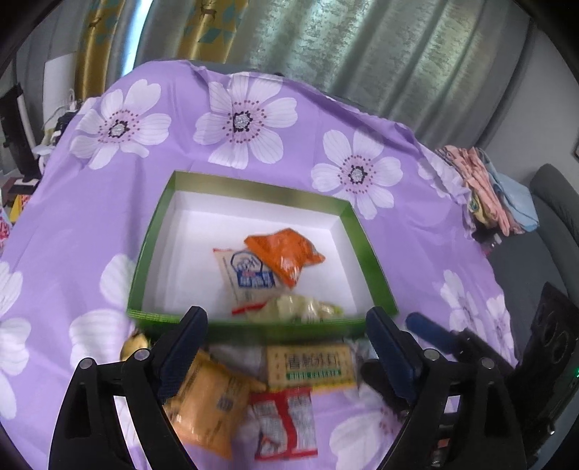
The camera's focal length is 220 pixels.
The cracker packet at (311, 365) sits 20.8 cm from the camera.
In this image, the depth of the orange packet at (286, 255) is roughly 26.0 cm.
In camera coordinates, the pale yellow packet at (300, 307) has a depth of 21.2 cm.
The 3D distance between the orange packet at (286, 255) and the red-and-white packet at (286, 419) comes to 17.9 cm.
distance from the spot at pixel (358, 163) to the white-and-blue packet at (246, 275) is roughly 40.2 cm
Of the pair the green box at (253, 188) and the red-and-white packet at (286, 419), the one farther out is the green box.
